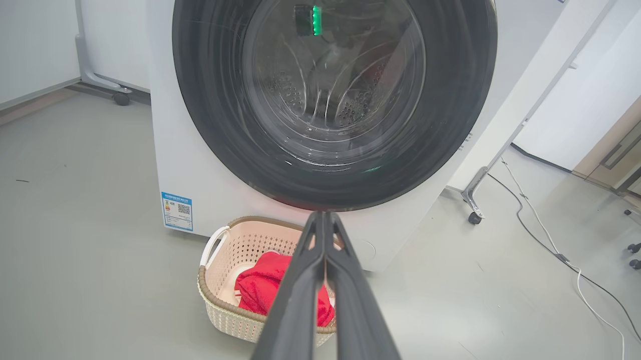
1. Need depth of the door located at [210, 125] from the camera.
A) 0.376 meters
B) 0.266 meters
A
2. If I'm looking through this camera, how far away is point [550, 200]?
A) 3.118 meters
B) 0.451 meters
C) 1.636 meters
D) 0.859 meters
C
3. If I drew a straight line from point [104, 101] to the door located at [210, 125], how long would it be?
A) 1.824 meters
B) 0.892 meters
B
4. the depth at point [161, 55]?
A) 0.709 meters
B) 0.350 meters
B
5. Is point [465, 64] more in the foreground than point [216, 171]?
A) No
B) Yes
B
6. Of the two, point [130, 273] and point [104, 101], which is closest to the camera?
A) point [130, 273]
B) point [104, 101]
A
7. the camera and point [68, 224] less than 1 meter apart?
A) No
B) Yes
B
